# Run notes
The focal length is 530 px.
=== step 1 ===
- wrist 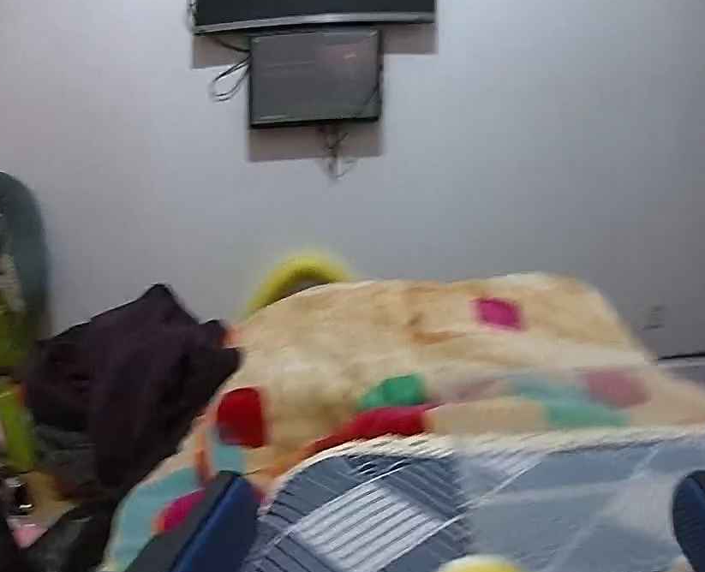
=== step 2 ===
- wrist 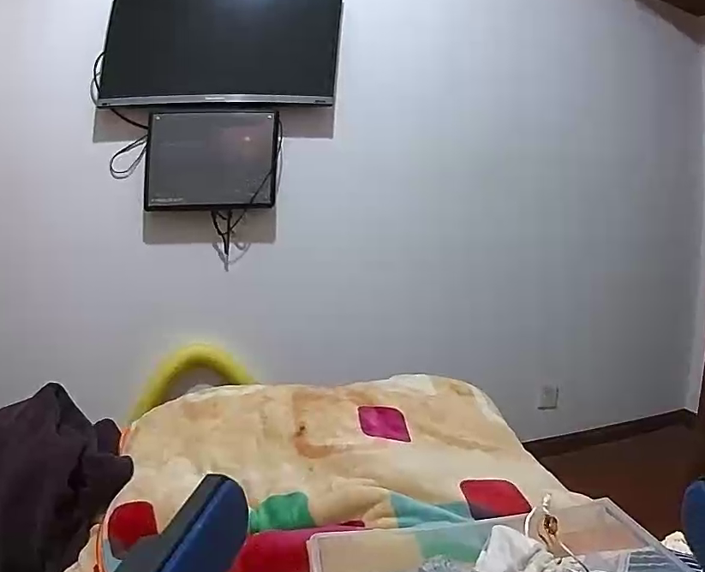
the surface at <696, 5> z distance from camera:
177.8 centimetres
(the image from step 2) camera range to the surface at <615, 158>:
185.2 centimetres
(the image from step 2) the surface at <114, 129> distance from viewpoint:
144.0 centimetres
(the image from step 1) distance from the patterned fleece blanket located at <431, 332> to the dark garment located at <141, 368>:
44.3 centimetres
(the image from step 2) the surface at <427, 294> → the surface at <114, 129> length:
114.5 centimetres
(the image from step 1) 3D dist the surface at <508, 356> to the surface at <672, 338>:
149.2 centimetres
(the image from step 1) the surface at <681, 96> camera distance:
156.1 centimetres
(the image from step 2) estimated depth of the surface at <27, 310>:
142.4 centimetres
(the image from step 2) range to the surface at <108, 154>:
144.3 centimetres
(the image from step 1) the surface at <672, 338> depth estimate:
178.9 centimetres
